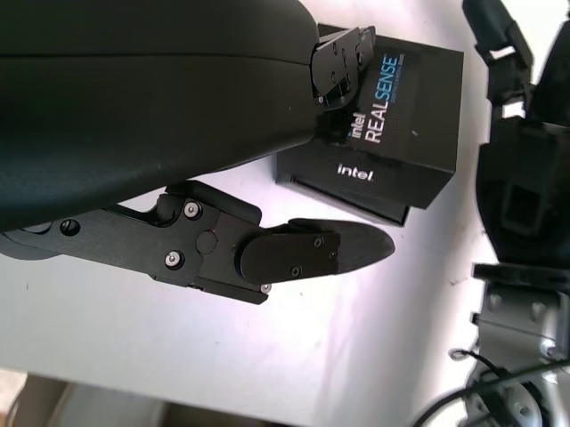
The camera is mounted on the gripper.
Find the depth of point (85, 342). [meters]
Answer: 0.235m
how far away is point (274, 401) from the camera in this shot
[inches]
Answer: 10.6in
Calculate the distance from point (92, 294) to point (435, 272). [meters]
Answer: 0.266m
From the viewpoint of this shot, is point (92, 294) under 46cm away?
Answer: yes
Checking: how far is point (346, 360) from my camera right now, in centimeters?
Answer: 28.2cm
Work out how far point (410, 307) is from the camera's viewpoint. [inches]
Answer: 11.5in
